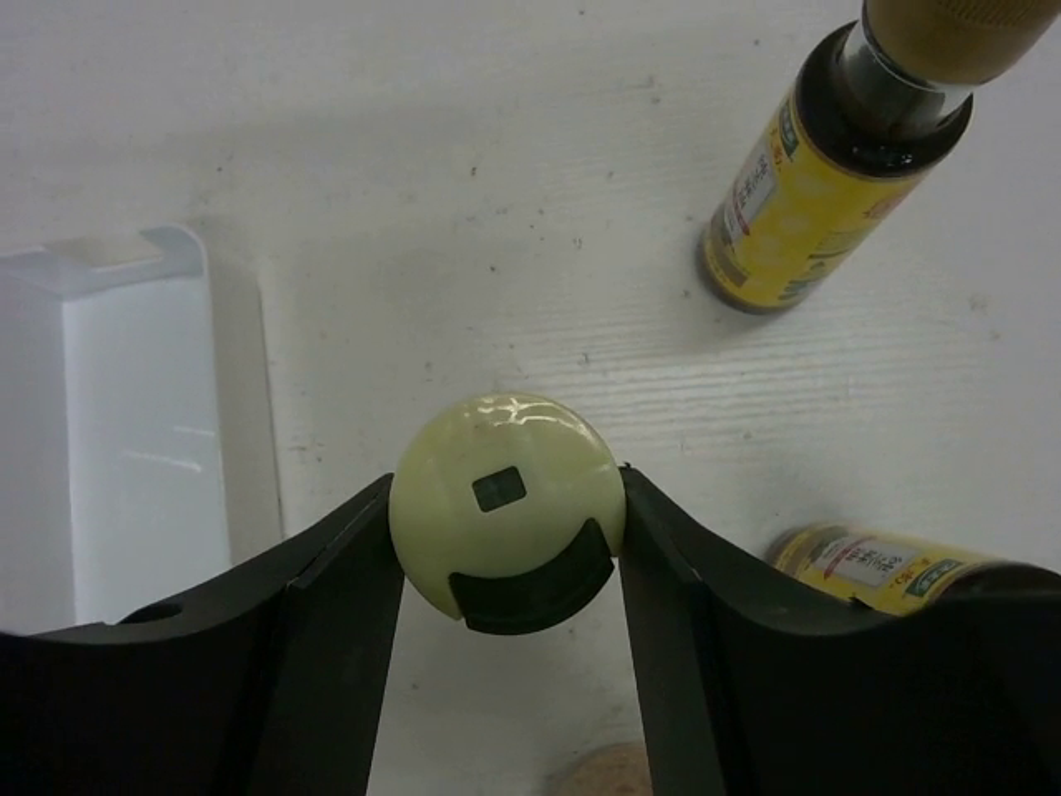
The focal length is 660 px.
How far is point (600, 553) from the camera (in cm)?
12.0
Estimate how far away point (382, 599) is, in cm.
12.5
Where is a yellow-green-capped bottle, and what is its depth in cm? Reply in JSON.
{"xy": [498, 445], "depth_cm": 11.9}
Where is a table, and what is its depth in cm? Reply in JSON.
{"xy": [415, 166], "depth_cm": 25.6}
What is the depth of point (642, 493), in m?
0.126
